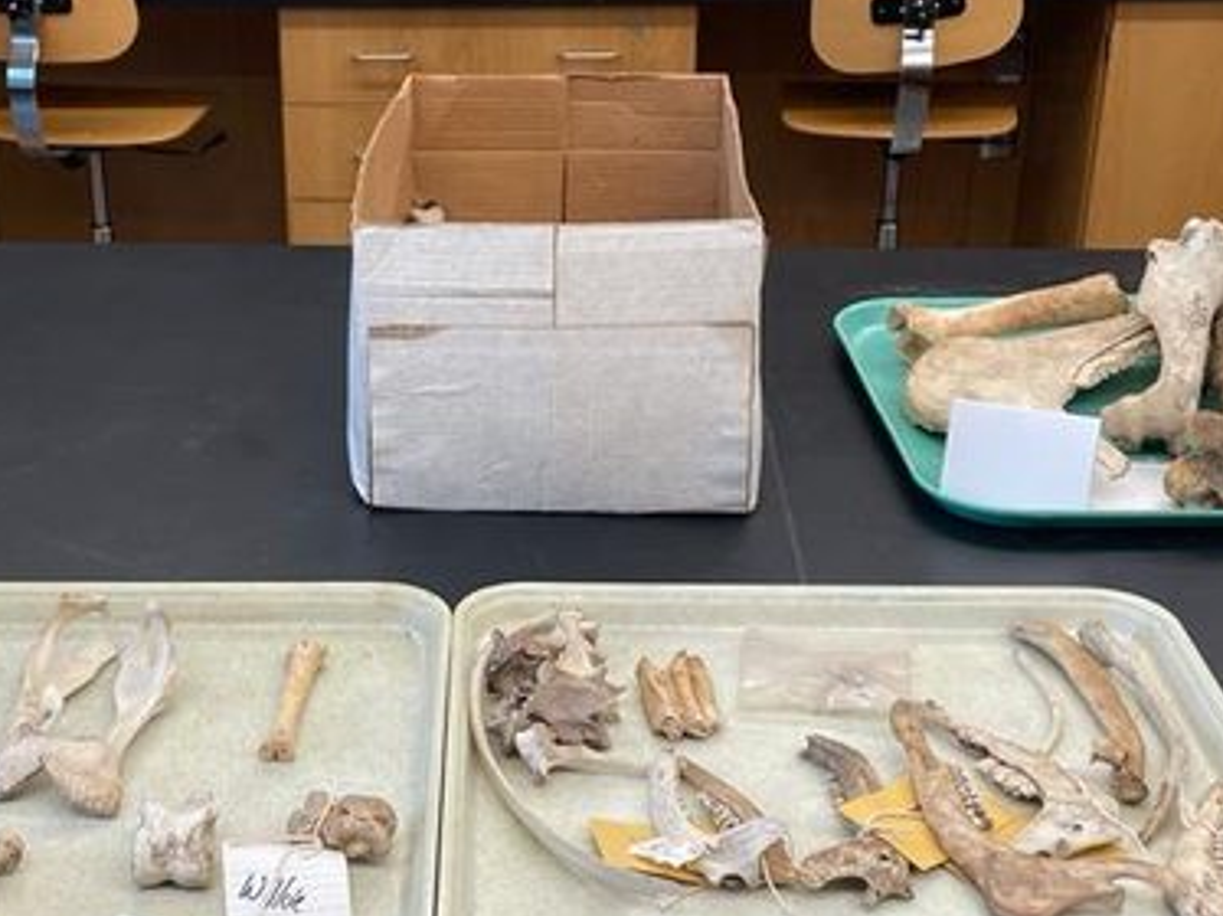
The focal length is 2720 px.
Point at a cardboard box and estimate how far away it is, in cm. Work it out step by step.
Position in the image: (557, 299)
Edge pixels: (554, 508), (560, 76)
Size in the image = sqrt((560 - 554)**2 + (508 - 76)**2) = 432 px
True size ~ 24.3 cm
Depth = focal length * true size / size in the image = 2720 * 24.3 / 432 = 153.0 cm
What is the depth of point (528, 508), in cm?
156.4
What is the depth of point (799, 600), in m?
1.463
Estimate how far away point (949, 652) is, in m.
1.439
